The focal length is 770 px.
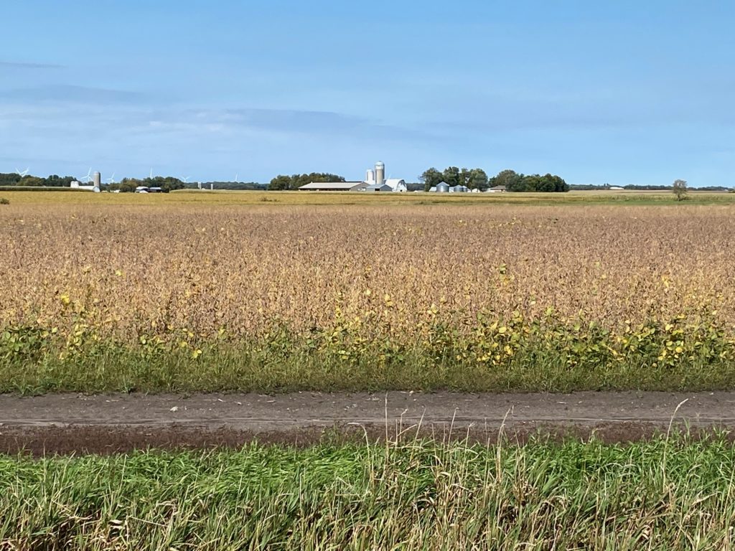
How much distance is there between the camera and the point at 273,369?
8.80 m

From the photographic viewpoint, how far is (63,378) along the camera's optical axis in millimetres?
8438

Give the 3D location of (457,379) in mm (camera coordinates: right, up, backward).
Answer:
(1001, -1161, -8531)

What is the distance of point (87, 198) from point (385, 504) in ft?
217

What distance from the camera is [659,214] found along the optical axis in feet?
161

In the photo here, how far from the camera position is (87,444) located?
6.46m

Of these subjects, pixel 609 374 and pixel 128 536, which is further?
pixel 609 374

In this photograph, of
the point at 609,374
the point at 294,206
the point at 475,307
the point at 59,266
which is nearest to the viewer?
the point at 609,374

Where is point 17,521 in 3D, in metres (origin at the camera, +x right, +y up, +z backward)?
(-2.02, -1.43, -4.44)

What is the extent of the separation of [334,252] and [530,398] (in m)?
11.9

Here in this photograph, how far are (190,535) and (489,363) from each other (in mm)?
5580

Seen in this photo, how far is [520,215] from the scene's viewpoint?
157 ft

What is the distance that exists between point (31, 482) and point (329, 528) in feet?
6.91

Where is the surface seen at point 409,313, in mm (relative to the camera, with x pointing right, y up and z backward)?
(595, -534, -10875)

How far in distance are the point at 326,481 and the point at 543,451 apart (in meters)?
1.75

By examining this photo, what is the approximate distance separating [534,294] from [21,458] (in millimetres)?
7814

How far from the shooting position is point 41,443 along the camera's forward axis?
647 centimetres

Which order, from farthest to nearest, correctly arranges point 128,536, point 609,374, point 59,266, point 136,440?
1. point 59,266
2. point 609,374
3. point 136,440
4. point 128,536

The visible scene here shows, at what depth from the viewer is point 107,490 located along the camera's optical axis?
15.9 ft

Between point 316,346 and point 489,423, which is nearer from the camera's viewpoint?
point 489,423

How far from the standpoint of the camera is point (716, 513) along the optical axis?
15.4 ft

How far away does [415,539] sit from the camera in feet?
14.6

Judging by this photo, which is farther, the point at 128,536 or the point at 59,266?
the point at 59,266
